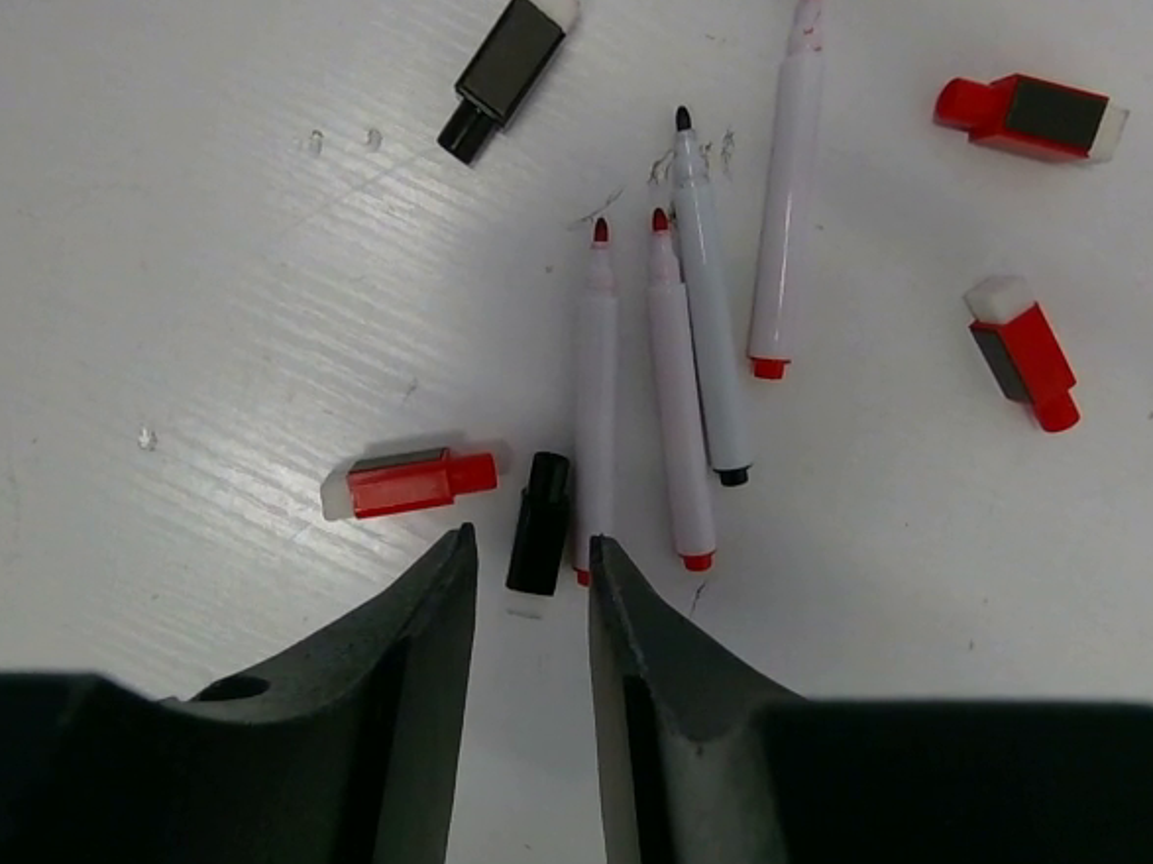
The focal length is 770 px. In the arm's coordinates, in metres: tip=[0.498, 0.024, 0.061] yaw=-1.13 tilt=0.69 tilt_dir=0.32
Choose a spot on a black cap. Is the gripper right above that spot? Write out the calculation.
Black cap: at (547, 497)
Where the gripper would land: (524, 501)
Gap right in the image: about 0.005 m
Gap up in the image: about 0.001 m
Image right, in the arm's axes = (cos(yaw), sin(yaw)) = (cos(-1.13), sin(-1.13)) = (0.427, -0.904)
Image up, in the arm's axes = (-sin(yaw), cos(yaw)) = (0.904, 0.427)
Move = gap right * image right + gap up * image up = 0.005 * (0.427, -0.904) + 0.001 * (0.904, 0.427) = (0.003, -0.004) m
New position = tip + move = (0.498, 0.024) + (0.003, -0.004) = (0.501, 0.020) m
Distance to move = sqrt(0.003^2 + (-0.004)^2) = 0.005 m
Lined up (within 0.02 m)? 0.005 < 0.02, so yes
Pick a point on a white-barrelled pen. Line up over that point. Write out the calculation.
White-barrelled pen: at (668, 295)
Where the gripper would land: (524, 501)
Gap right in the image: about 0.033 m
Gap up in the image: about 0.049 m
Image right, in the arm's axes = (cos(yaw), sin(yaw)) = (cos(-1.13), sin(-1.13)) = (0.427, -0.904)
Image up, in the arm's axes = (-sin(yaw), cos(yaw)) = (0.904, 0.427)
Move = gap right * image right + gap up * image up = 0.033 * (0.427, -0.904) + 0.049 * (0.904, 0.427) = (0.058, -0.009) m
New position = tip + move = (0.498, 0.024) + (0.058, -0.009) = (0.556, 0.015) m
Distance to move = sqrt(0.058^2 + (-0.009)^2) = 0.059 m
Already lined up (within 0.02 m)? 0.059 >= 0.02, so no
